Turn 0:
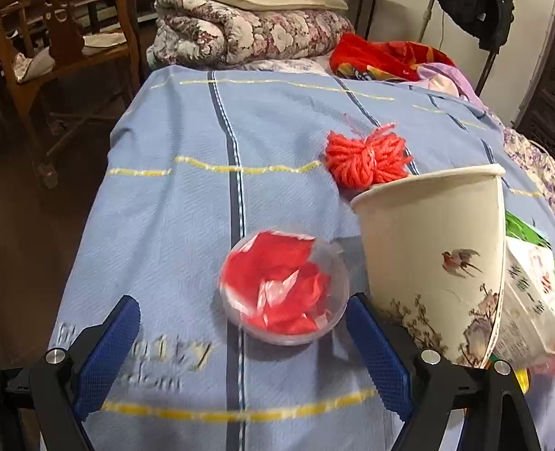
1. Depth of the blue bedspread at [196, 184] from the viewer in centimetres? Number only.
18.3
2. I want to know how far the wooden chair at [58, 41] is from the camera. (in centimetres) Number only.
46.1
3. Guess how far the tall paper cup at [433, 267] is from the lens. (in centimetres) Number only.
8.3
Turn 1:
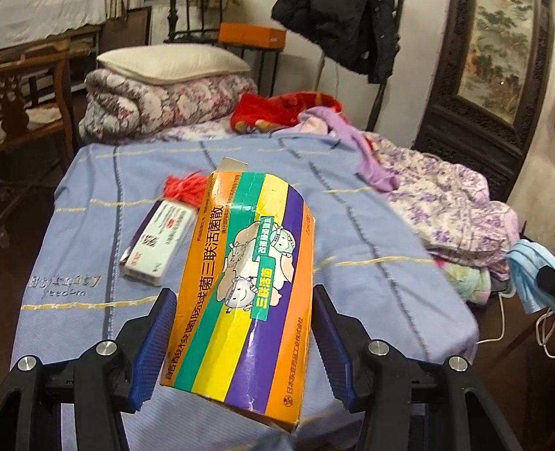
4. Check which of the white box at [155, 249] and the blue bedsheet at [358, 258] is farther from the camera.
blue bedsheet
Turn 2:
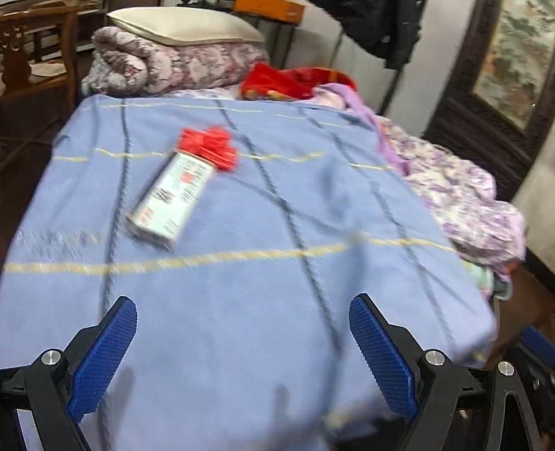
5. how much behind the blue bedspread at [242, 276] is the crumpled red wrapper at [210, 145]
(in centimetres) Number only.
7.6
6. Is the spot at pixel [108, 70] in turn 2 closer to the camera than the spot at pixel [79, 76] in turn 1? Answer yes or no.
Yes
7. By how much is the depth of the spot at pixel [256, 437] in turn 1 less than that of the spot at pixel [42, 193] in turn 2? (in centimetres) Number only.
4.7
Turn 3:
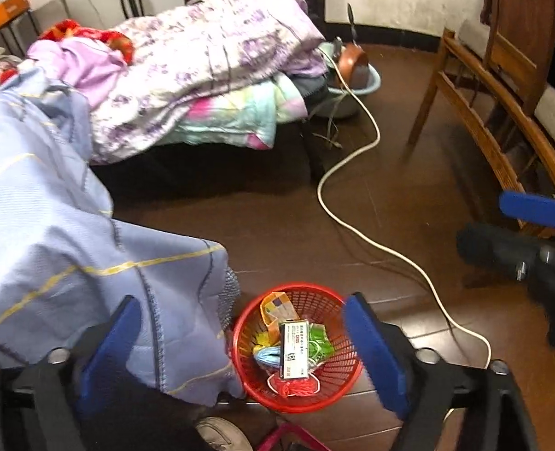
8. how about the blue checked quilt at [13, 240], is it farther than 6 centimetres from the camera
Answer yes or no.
Yes
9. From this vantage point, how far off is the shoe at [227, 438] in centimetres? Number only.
41.5
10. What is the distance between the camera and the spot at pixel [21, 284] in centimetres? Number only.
13.0
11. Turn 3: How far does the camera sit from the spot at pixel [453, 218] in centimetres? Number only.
73.2
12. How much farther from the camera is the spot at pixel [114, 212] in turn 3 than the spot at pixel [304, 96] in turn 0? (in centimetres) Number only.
45.6
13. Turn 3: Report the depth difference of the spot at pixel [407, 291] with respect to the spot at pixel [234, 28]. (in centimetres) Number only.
16.9
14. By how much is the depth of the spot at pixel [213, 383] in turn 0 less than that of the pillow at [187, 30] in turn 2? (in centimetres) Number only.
73.4
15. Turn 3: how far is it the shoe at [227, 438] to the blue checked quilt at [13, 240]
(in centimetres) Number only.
49.0
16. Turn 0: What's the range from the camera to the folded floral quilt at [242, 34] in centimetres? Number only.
67.7
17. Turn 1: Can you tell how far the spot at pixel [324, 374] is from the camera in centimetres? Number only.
19.5
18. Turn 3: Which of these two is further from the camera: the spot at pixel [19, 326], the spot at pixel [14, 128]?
spot at pixel [14, 128]
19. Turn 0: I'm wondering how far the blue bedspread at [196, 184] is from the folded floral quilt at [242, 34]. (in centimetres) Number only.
71.8
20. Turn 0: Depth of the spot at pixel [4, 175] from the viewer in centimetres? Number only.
79.7
